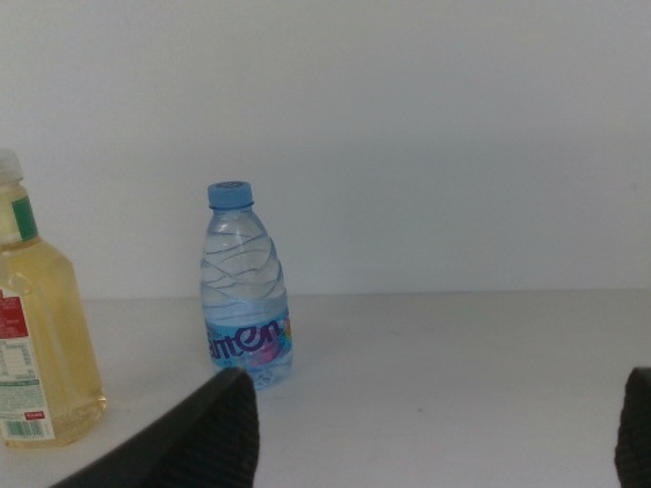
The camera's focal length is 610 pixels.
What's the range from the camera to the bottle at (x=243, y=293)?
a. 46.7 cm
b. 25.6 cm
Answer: a. 46.7 cm
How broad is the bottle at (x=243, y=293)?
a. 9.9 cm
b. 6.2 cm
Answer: b. 6.2 cm
